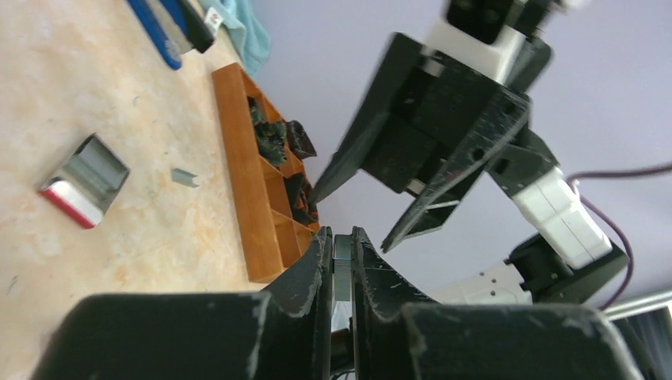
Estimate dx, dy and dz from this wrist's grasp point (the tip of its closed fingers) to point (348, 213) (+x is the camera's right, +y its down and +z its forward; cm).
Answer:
(1.7, 3.8, 69.8)

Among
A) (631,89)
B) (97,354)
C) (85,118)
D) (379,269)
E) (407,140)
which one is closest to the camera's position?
(97,354)

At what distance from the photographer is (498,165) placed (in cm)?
31.3

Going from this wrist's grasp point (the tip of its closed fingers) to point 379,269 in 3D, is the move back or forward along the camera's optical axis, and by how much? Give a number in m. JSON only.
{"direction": "back", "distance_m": 0.053}

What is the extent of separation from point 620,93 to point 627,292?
0.444 m

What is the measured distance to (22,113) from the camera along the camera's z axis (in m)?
0.224

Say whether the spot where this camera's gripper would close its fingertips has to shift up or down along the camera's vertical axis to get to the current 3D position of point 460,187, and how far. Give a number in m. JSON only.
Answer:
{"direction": "up", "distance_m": 0.021}

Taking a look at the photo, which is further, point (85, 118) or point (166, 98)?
point (166, 98)

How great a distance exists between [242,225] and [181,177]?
0.120m

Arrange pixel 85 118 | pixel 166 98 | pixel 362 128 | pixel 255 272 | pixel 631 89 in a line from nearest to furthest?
1. pixel 362 128
2. pixel 85 118
3. pixel 166 98
4. pixel 255 272
5. pixel 631 89

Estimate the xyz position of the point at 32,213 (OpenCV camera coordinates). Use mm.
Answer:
(-190, 14, 208)

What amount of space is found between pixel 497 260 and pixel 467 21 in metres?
0.721

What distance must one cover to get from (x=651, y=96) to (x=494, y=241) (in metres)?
0.435

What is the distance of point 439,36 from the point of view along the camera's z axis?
0.227 metres

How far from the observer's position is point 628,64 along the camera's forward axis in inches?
27.46

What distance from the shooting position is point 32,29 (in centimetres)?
25.3

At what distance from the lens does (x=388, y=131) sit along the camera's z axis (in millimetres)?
249

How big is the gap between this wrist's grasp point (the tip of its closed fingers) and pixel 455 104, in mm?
131

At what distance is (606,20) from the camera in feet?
2.267

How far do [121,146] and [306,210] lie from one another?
1.132ft

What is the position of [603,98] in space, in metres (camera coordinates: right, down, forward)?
(0.552, -0.193, 0.713)

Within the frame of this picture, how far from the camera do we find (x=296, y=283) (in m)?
0.086

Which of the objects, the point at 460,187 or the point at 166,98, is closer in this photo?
the point at 460,187

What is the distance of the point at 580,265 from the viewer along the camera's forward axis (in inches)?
16.90

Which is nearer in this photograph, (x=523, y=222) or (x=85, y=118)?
(x=85, y=118)

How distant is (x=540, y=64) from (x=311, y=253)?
0.916 ft

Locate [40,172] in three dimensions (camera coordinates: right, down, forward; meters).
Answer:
(-0.198, -0.011, 0.222)
